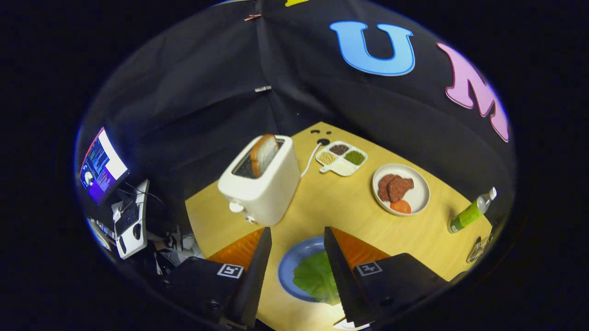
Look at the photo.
Could you estimate how much farther the spot at pixel x=328, y=108 is from the camera than the white plate at pixel x=417, y=197? Use millimeters. A rough figure will do. Don't use digits.
Three hundred sixty-one millimetres
The blue plate at pixel x=291, y=262 — depth? Use millimeters. A rough figure will do. Don't use digits.
Two hundred eighty-four millimetres
is the spot at pixel x=374, y=225 more distant from the lens than the white toaster at pixel x=262, y=184
True or false?
True
What's the spatial distance between the blue plate at pixel x=291, y=262 and the white plate at pixel x=417, y=197? Use millimeters. A rough figure will do. Don't use digits.
Four hundred sixteen millimetres
Which has the larger distance to the camera, the spot at pixel x=217, y=260 or the spot at pixel x=381, y=139?
The spot at pixel x=381, y=139
